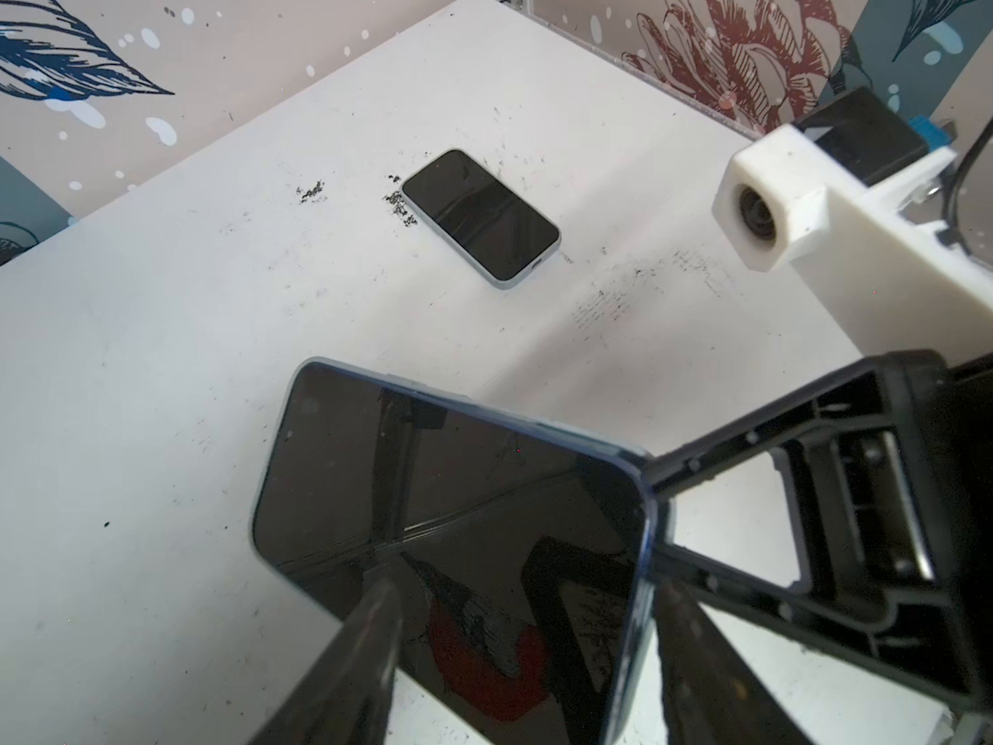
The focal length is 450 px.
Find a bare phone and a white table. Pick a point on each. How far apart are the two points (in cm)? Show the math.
Bare phone: at (480, 216), depth ~ 39.2 cm
White table: at (95, 404), depth ~ 34.0 cm
Difference in the image plane ~ 32.4 cm
Depth difference = 39.2 - 34.0 = 5.2 cm
Distance = sqrt(difference in the image plane**2 + depth difference**2) = sqrt(32.4**2 + 5.2**2) = 32.8 cm
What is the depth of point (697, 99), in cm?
52.4
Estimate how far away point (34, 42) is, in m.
0.365
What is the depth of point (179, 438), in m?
0.324
